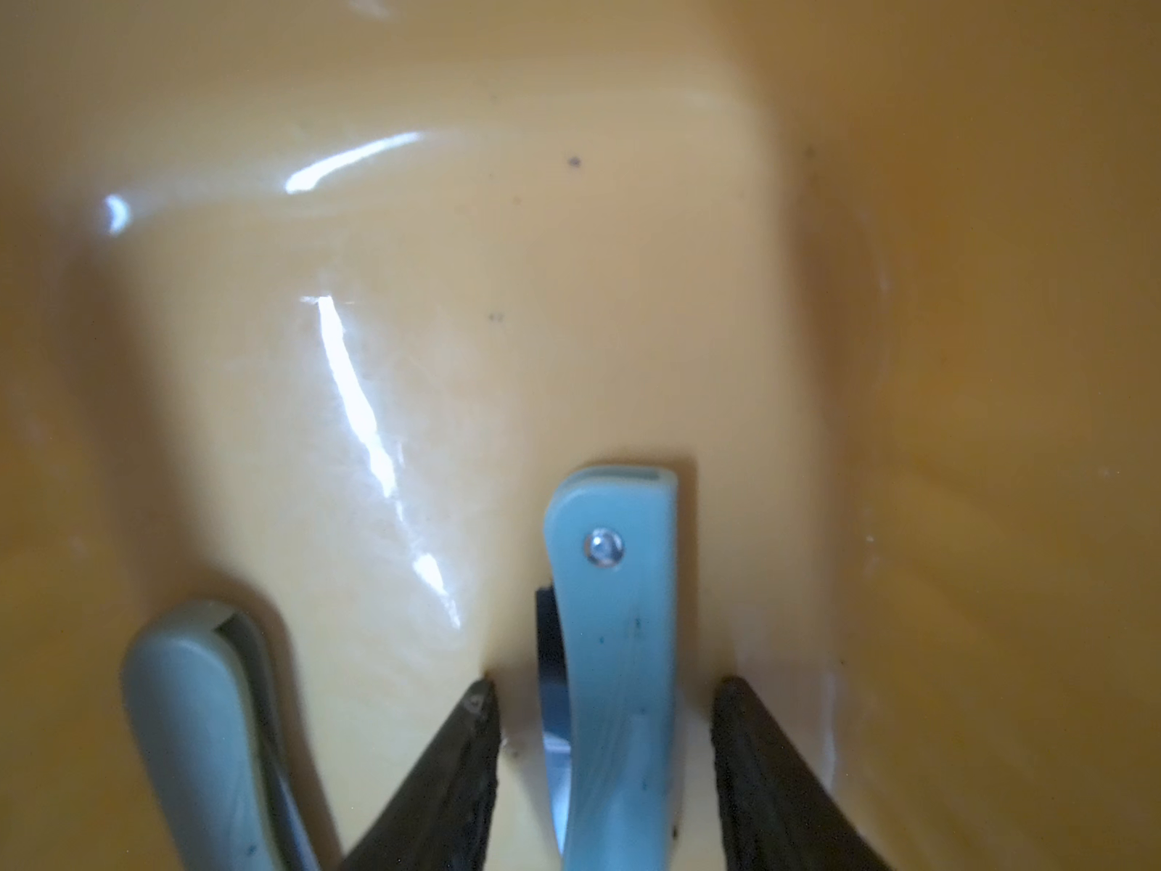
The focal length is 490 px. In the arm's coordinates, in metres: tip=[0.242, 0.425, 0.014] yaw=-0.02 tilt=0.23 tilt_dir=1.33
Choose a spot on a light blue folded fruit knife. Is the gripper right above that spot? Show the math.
Light blue folded fruit knife: at (617, 641)
Spot straight below the gripper: (599, 711)
Error right in the picture ~ 0.003 m
Error up in the picture ~ 0.021 m
Picture right, in the arm's axes = (cos(yaw), sin(yaw)) = (cos(-0.02), sin(-0.02)) = (1.000, -0.020)
Picture up, in the arm's axes = (-sin(yaw), cos(yaw)) = (0.020, 1.000)
Move = error right * picture right + error up * picture up = 0.003 * (1.000, -0.020) + 0.021 * (0.020, 1.000) = (0.003, 0.021) m
Target = tip + move = (0.242, 0.425) + (0.003, 0.021) = (0.245, 0.446) m
Length of the move = sqrt(0.003**2 + 0.021**2) = 0.021 m
Lined up (within 0.02 m)? 0.021 >= 0.02, so no
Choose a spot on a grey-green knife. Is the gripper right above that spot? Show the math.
Grey-green knife: at (189, 739)
Spot straight below the gripper: (599, 711)
Error right in the picture ~ -0.074 m
Error up in the picture ~ 0.001 m
Picture right, in the arm's axes = (cos(yaw), sin(yaw)) = (cos(-0.02), sin(-0.02)) = (1.000, -0.020)
Picture up, in the arm's axes = (-sin(yaw), cos(yaw)) = (0.020, 1.000)
Move = error right * picture right + error up * picture up = -0.074 * (1.000, -0.020) + 0.001 * (0.020, 1.000) = (-0.074, 0.002) m
Target = tip + move = (0.242, 0.425) + (-0.074, 0.002) = (0.168, 0.427) m
Length of the move = sqrt((-0.074)**2 + 0.002**2) = 0.074 m
Lined up (within 0.02 m)? 0.074 >= 0.02, so no
